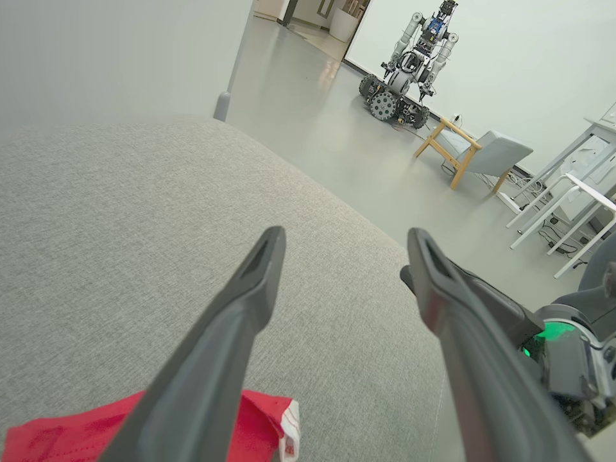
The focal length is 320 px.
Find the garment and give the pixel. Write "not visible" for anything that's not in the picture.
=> (74, 436)
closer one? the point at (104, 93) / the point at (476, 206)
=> The point at (104, 93).
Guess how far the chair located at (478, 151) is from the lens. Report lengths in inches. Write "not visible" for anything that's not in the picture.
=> 71.2 in.
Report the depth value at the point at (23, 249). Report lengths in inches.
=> 8.5 in.
